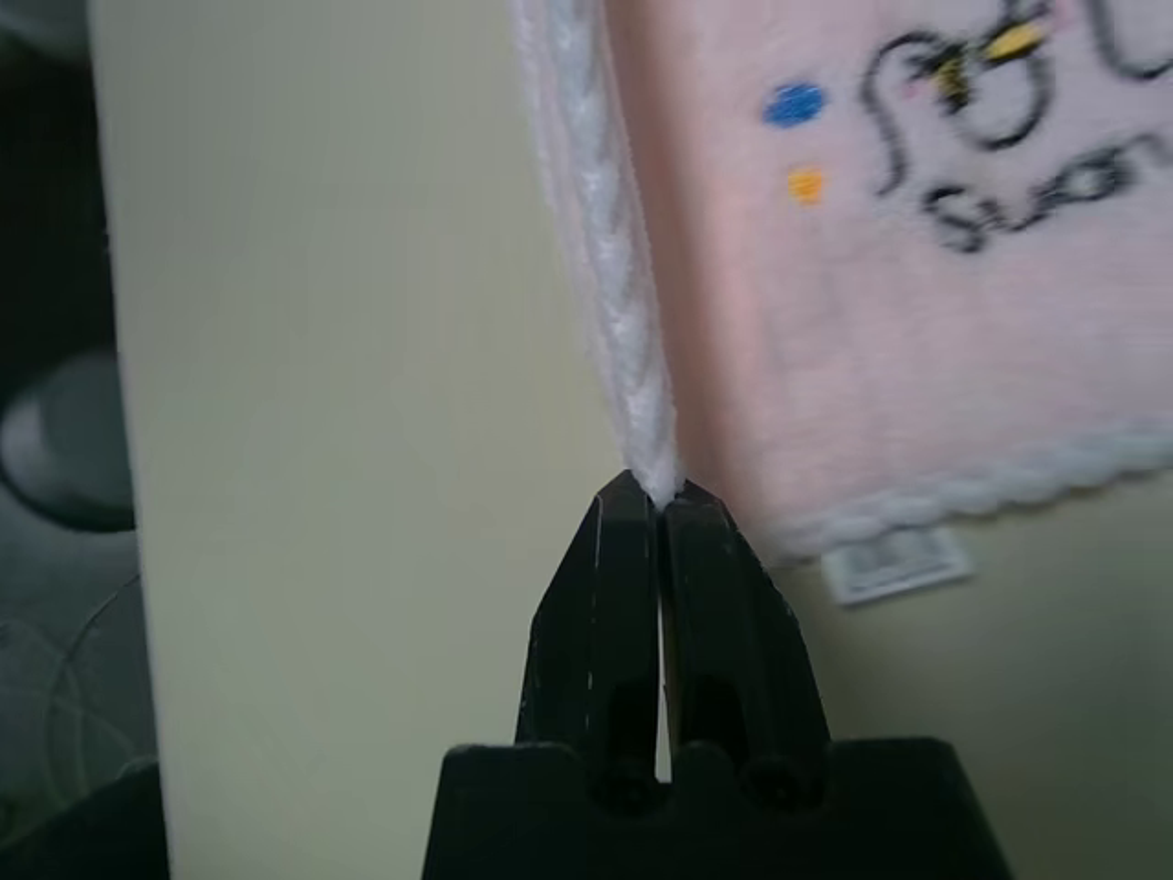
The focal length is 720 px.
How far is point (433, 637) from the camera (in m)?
0.157
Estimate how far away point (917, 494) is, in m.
0.135
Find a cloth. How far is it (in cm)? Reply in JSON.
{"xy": [909, 197], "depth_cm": 13.8}
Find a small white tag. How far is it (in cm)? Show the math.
Location: (906, 560)
Edge pixels: (827, 579), (960, 547)
Apparent size = sqrt((960 - 827)**2 + (579 - 547)**2) = 137 px
True size ~ 2.5 cm
Distance = focal length * true size / apparent size = 720 * 2.5 / 137 = 13.1 cm
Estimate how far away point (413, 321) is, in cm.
16.2
